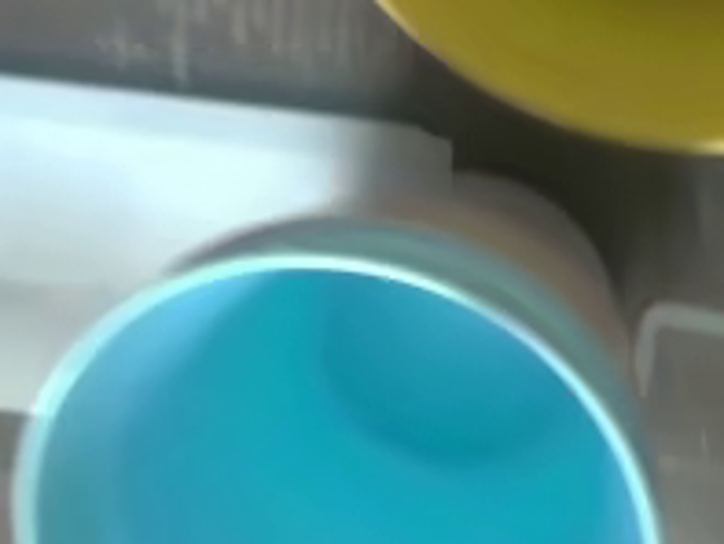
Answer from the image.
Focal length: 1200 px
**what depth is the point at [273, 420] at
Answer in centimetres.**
22.2 cm

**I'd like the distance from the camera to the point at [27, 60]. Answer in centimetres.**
24.6 cm

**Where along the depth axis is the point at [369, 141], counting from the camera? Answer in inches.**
9.2 in

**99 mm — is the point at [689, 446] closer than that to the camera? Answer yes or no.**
No

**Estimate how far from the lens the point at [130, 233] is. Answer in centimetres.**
25.1 cm

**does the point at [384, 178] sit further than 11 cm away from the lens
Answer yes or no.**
Yes

